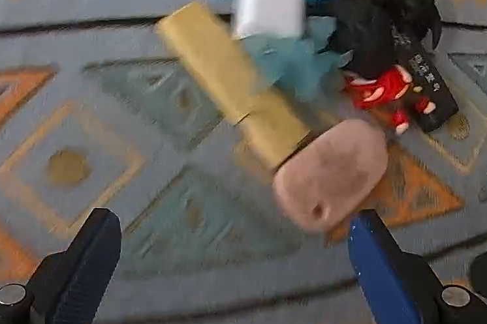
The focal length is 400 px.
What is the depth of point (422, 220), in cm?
18.1
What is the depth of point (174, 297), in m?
0.147
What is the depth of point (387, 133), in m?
0.190
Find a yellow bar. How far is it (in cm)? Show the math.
Location: (235, 80)
Edge pixels: (174, 11), (292, 151)
Size in the image = √((292 - 174)² + (151 - 11)²) = 183 px
Physical size ≈ 8.0 cm
Distance = focal length × physical size / size in the image = 400 × 8.0 / 183 = 17.5 cm
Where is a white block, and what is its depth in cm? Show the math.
Location: (268, 4)
Edge pixels: (233, 3), (305, 3)
Size in the image = 305 - 233 = 72 px
Physical size ≈ 3.2 cm
Distance = focal length × physical size / size in the image = 400 × 3.2 / 72 = 17.8 cm
